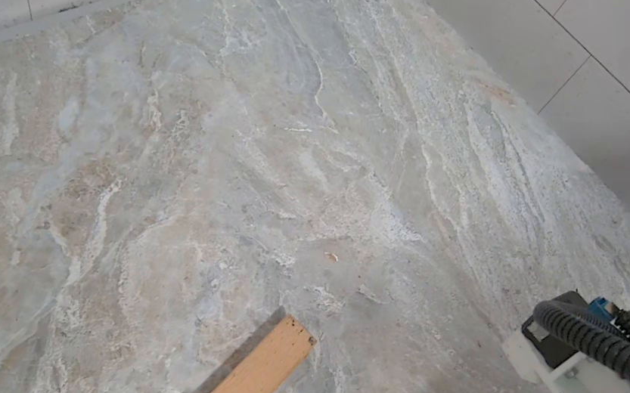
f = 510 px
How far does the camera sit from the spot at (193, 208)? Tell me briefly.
39.3 cm, roughly.
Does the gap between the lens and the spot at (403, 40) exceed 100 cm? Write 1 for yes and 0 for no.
0
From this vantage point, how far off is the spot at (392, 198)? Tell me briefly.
Its depth is about 47.1 cm.
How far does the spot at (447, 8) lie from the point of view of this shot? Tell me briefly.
I'd say 72.6 cm.
